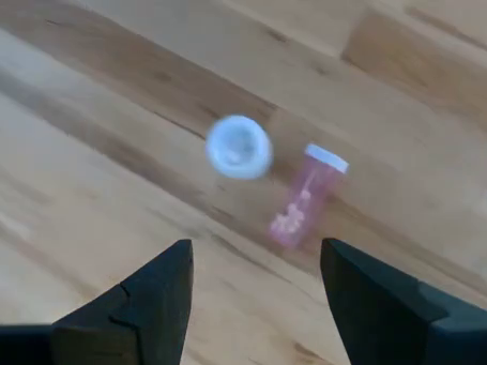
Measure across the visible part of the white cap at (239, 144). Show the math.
True span ≈ 3.2 cm
Endpoints: (239, 116), (239, 178)
Span in the image = 178 - 116 = 62 px
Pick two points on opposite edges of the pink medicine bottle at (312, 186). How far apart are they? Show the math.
True span ≈ 6.9 cm
Endpoints: (283, 245), (330, 152)
Span in the image = sqrt((330 - 283)^2 + (245 - 152)^2) = 104 px
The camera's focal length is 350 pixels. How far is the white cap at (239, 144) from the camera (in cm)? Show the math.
Depth = focal length * true span / span in the image = 350 * 3.2 / 62 = 18.1 cm
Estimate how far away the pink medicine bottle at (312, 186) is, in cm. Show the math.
Depth = focal length * true span / span in the image = 350 * 6.9 / 104 = 23.2 cm
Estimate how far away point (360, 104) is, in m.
0.22
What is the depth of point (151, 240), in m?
0.25
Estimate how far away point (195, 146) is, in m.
0.24
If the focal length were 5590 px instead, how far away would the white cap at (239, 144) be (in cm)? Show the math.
Depth = focal length * true span / span in the image = 5590 * 3.2 / 62 = 288.5 cm
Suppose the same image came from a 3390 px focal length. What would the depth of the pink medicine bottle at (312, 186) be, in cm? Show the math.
Depth = focal length * true span / span in the image = 3390 * 6.9 / 104 = 224.9 cm
